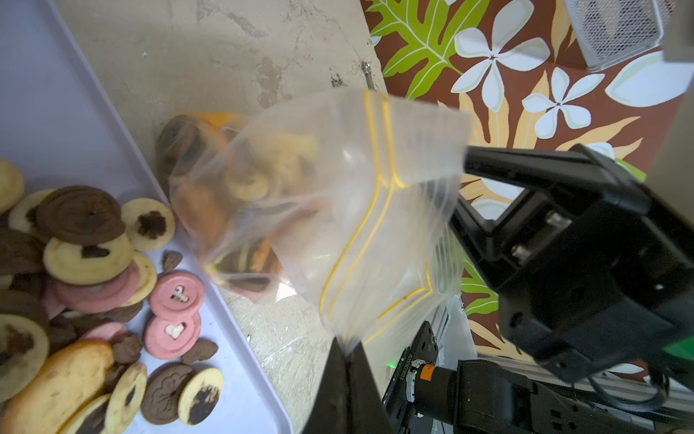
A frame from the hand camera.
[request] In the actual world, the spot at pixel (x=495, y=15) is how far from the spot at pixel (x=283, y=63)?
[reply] 372 mm
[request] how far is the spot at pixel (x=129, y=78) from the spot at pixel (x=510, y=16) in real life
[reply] 516 mm
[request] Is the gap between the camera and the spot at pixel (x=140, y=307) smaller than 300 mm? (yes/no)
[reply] Yes
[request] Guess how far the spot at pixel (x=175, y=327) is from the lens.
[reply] 155 mm
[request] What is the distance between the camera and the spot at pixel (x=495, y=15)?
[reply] 400 mm
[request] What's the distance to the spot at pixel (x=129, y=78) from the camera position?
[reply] 164 mm
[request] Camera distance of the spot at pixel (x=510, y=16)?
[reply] 390 mm
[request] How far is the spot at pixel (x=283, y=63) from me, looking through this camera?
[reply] 275 mm
